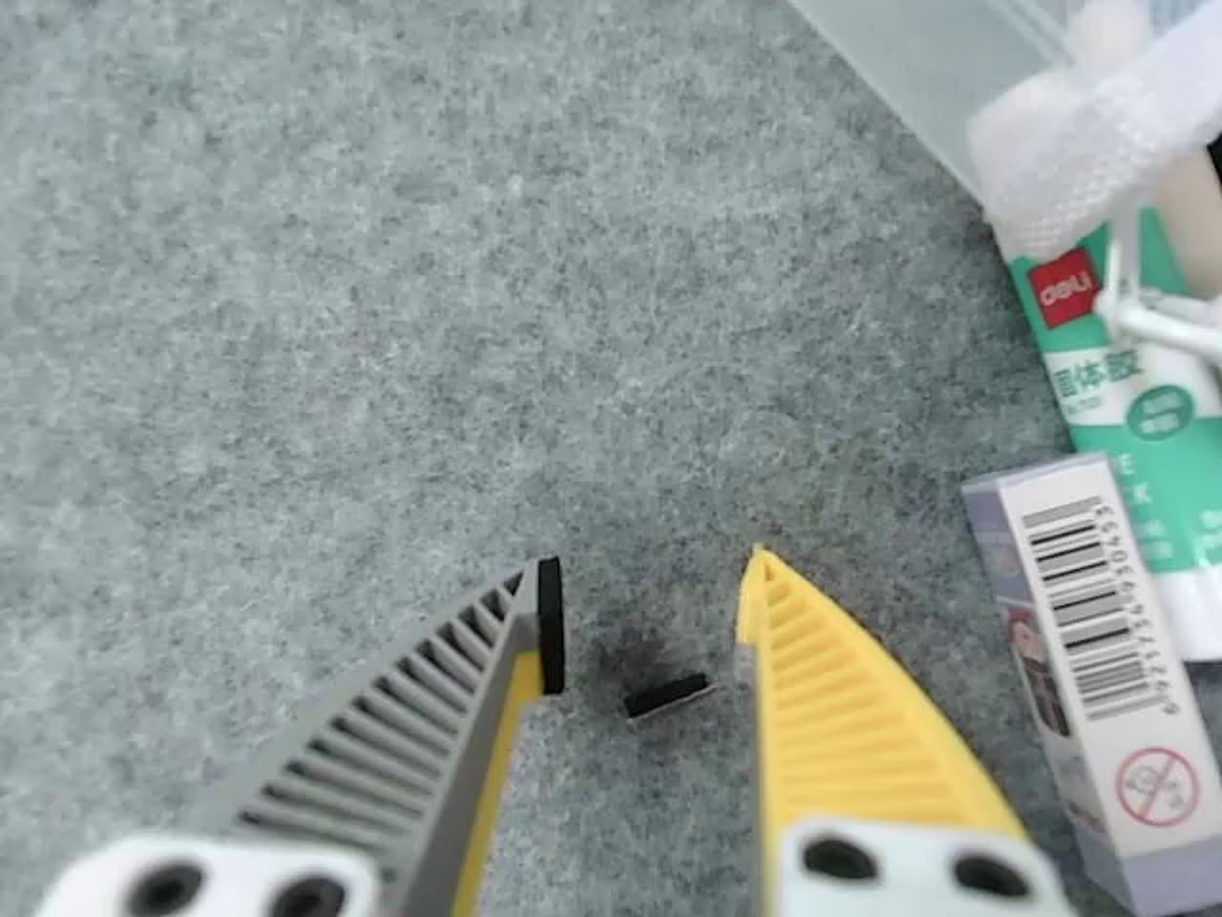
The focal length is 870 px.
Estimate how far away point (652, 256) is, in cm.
14.0
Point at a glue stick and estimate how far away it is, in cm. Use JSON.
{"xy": [1117, 373], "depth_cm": 11.8}
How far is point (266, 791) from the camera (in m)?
0.08
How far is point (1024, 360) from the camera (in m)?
0.13
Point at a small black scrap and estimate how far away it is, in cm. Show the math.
Position in the image: (667, 698)
Endpoints: (627, 710), (707, 680)
Apparent span = √((707 - 627)² + (710 - 680)²) = 85 px
Physical span ≈ 1.3 cm
Distance from the camera = focal length × physical span / apparent span = 870 × 1.3 / 85 = 13.3 cm
